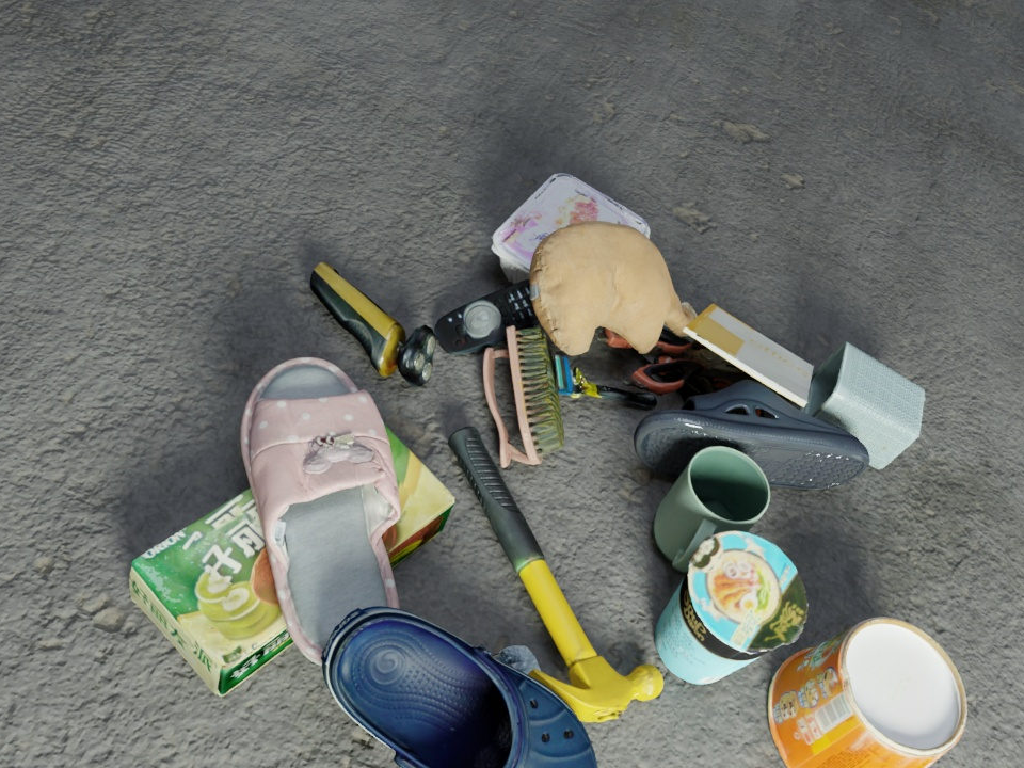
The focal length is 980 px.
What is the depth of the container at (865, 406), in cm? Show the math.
Endpoints: (818, 366), (911, 444)
Real size: about 13.6 cm
Size in pixels = sqrt((911 - 818)^2 + (444 - 366)^2) = 121 px
Depth = focal length * real size / size in pixels = 980 * 13.6 / 121 = 110.1 cm
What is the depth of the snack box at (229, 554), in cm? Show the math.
Endpoints: (163, 636), (409, 447)
Real size: about 25.5 cm
Size in pixels = sqrt((409 - 163)^2 + (636 - 447)^2) = 310 px
Depth = focal length * real size / size in pixels = 980 * 25.5 / 310 = 80.6 cm
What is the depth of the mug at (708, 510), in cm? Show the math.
Endpoints: (653, 539), (762, 470)
Real size: about 12.0 cm
Size in pixels = sqrt((762 - 653)^2 + (539 - 470)^2) = 129 px
Depth = focal length * real size / size in pixels = 980 * 12.0 / 129 = 91.2 cm
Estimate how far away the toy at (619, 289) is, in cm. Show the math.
Endpoints: (534, 310), (691, 310)
Real size: about 16.4 cm
Size in pixels = 691 - 534 = 157 px
Depth = focal length * real size / size in pixels = 980 * 16.4 / 157 = 102.4 cm
